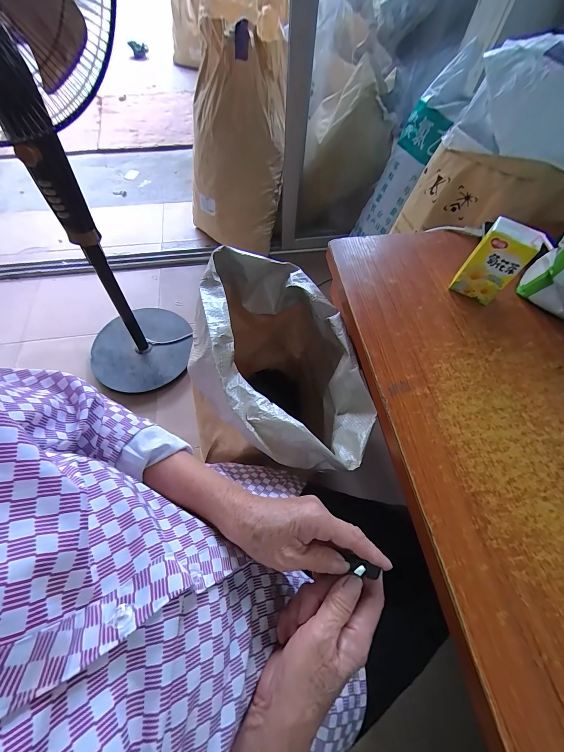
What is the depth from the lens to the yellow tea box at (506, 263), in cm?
44.8
